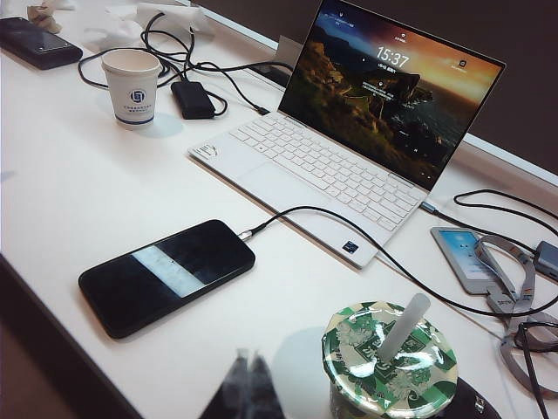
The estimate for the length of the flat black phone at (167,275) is 16.1 cm.
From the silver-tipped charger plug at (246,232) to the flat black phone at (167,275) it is 10.7 cm.
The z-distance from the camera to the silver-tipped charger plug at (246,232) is 46.5 cm.
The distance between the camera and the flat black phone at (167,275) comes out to 39.5 cm.
